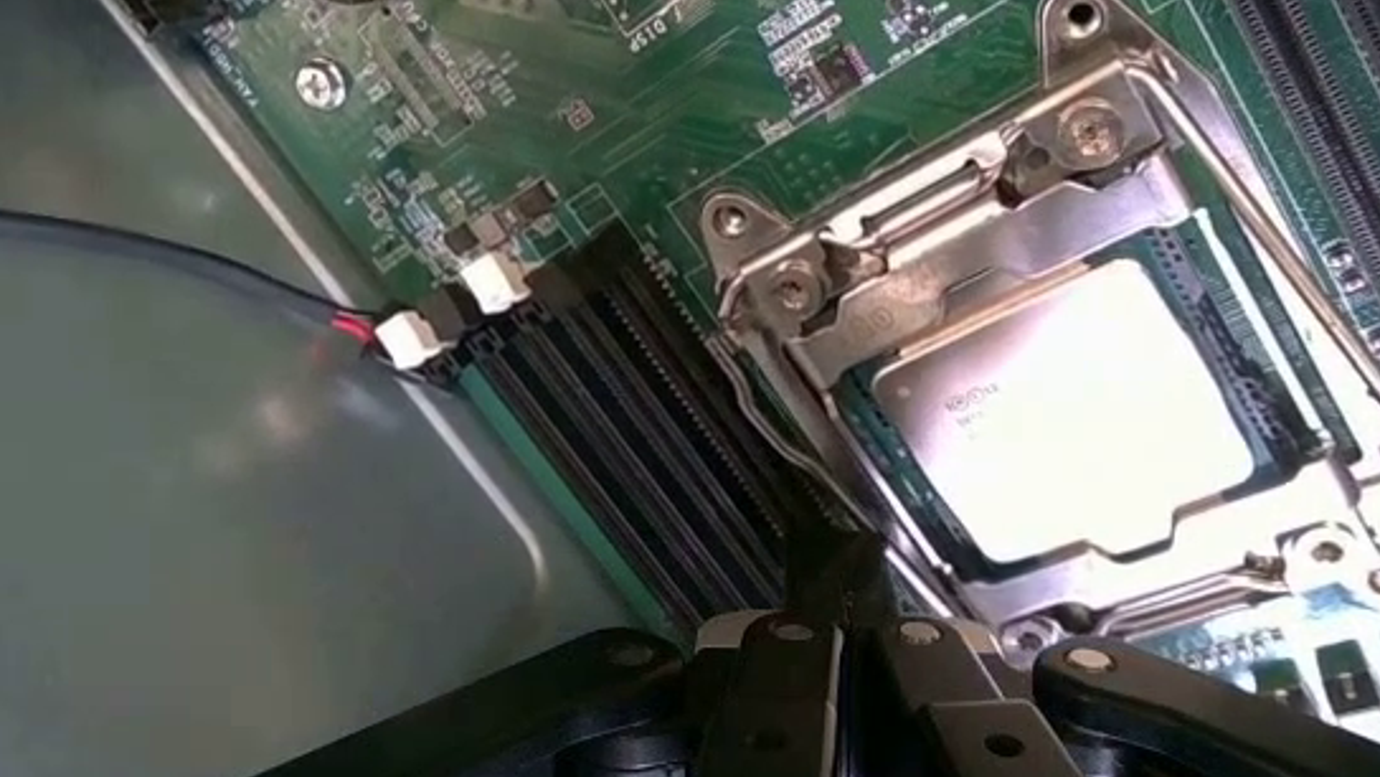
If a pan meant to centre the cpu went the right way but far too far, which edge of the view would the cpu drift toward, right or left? left
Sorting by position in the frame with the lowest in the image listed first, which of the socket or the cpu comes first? the cpu
